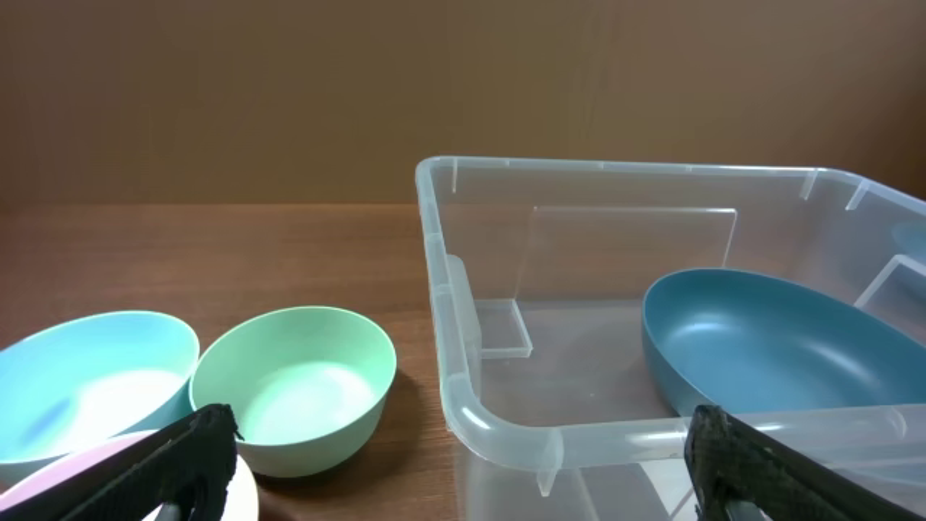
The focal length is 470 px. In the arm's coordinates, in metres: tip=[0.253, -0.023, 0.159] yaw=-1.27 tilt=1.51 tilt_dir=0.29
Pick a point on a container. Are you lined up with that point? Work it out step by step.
Container: at (557, 233)
Where the gripper would land, going straight down: below the picture
Error right in the picture ~ 0.088 m
Error up in the picture ~ 0.294 m
Picture right, in the arm's axes = (cos(yaw), sin(yaw)) = (cos(-1.27), sin(-1.27)) = (0.296, -0.955)
Picture up, in the arm's axes = (-sin(yaw), cos(yaw)) = (0.955, 0.296)
Move = error right * picture right + error up * picture up = 0.088 * (0.296, -0.955) + 0.294 * (0.955, 0.296) = (0.307, 0.003) m
Goal = tip + move = (0.253, -0.023) + (0.307, 0.003) = (0.560, -0.020) m
Distance to move = sqrt(0.307**2 + 0.003**2) = 0.307 m
Lined up (within 0.02 m)? 0.307 >= 0.02, so no
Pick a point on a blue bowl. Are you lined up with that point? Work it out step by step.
Blue bowl: at (94, 375)
Where the gripper would land, going straight down: below the picture
Error right in the picture ~ -0.238 m
Error up in the picture ~ 0.169 m
Picture right, in the arm's axes = (cos(yaw), sin(yaw)) = (cos(-1.27), sin(-1.27)) = (0.296, -0.955)
Picture up, in the arm's axes = (-sin(yaw), cos(yaw)) = (0.955, 0.296)
Move = error right * picture right + error up * picture up = -0.238 * (0.296, -0.955) + 0.169 * (0.955, 0.296) = (0.091, 0.277) m
Goal = tip + move = (0.253, -0.023) + (0.091, 0.277) = (0.344, 0.254) m
Distance to move = sqrt(0.091**2 + 0.277**2) = 0.292 m
Lined up (within 0.02 m)? 0.292 >= 0.02, so no
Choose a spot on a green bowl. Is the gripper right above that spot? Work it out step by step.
Green bowl: at (297, 368)
Where the gripper would land, going straight down: below the picture
Error right in the picture ~ -0.108 m
Error up in the picture ~ 0.191 m
Picture right, in the arm's axes = (cos(yaw), sin(yaw)) = (cos(-1.27), sin(-1.27)) = (0.296, -0.955)
Picture up, in the arm's axes = (-sin(yaw), cos(yaw)) = (0.955, 0.296)
Move = error right * picture right + error up * picture up = -0.108 * (0.296, -0.955) + 0.191 * (0.955, 0.296) = (0.150, 0.160) m
Goal = tip + move = (0.253, -0.023) + (0.150, 0.160) = (0.403, 0.137) m
Distance to move = sqrt(0.150**2 + 0.160**2) = 0.219 m
Lined up (within 0.02 m)? 0.219 >= 0.02, so no
